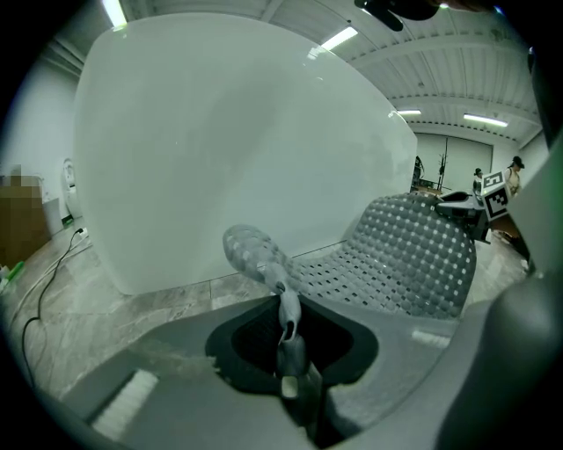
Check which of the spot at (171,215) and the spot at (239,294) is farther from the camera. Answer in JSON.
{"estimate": "spot at (239,294)"}
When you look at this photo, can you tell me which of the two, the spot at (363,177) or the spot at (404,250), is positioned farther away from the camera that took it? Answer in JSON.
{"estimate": "spot at (363,177)"}
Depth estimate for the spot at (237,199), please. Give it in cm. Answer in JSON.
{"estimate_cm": 22.5}
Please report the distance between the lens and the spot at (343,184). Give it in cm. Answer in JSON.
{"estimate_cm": 34.5}
